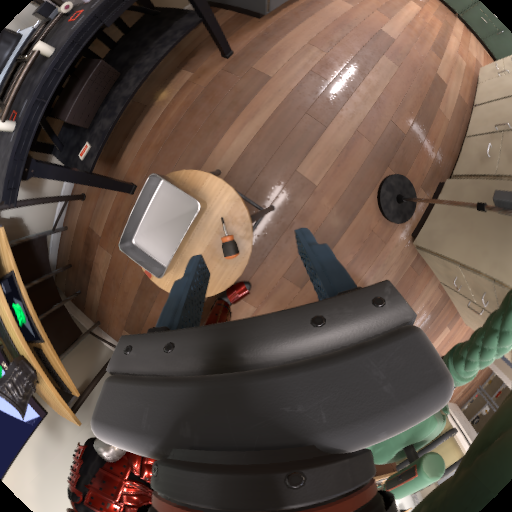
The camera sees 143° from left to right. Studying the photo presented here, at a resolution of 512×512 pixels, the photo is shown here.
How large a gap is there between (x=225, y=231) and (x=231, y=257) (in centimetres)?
5.9

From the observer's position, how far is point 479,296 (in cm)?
58.8

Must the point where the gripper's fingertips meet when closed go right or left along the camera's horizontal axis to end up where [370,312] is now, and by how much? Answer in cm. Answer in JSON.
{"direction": "right", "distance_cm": 3.9}

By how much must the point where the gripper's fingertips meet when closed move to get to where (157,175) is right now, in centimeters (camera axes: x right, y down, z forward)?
(-19.9, -16.4, 21.5)

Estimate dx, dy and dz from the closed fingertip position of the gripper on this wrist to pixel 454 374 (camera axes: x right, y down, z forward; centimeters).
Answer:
(56.4, 33.6, 15.6)

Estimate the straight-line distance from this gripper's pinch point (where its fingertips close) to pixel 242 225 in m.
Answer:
0.308

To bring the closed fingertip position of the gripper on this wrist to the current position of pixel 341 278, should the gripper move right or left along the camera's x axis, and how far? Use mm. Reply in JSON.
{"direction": "right", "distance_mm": 43}

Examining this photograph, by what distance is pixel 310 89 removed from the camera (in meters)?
0.851

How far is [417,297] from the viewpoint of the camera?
3.845 ft

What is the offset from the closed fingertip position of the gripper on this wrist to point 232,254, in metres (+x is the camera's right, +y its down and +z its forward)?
(-0.046, -0.001, 0.283)

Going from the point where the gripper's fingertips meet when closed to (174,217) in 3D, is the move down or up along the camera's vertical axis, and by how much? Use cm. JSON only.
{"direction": "up", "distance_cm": 8.8}

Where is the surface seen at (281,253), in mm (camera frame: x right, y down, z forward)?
(139, -14, 1107)

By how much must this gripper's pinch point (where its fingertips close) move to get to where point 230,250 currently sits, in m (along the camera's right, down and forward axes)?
(-0.050, -0.010, 0.282)

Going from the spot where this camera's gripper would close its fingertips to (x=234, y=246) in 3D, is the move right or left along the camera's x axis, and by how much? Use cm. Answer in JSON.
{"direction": "left", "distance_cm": 4.2}

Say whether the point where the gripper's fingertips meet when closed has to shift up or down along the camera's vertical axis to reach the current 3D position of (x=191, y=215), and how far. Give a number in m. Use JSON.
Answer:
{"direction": "up", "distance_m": 0.090}

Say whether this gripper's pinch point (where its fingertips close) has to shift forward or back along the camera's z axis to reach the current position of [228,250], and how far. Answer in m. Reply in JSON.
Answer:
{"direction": "forward", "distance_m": 0.283}

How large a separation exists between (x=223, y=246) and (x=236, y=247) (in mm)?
28

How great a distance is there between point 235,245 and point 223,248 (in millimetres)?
27

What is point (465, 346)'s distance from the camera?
0.293m

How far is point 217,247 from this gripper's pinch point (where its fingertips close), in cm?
32.6
